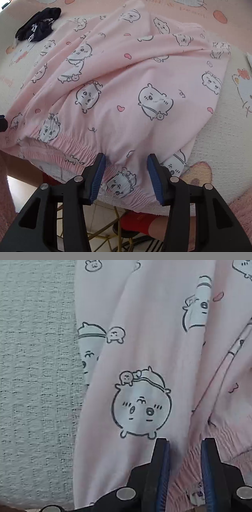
Operator: Less than 9 cm from the camera: is that where pixel (5, 349) is?
Robot: no
Operator: How far is pixel (242, 386) from me, looking through this camera?
Robot: 14.8 cm or so.
Operator: Depth difference? pixel (61, 429) vs. pixel (113, 440).
Robot: The gap is 2.8 cm.
Operator: Depth to pixel (50, 380), please.
Robot: It's roughly 15.2 cm from the lens.
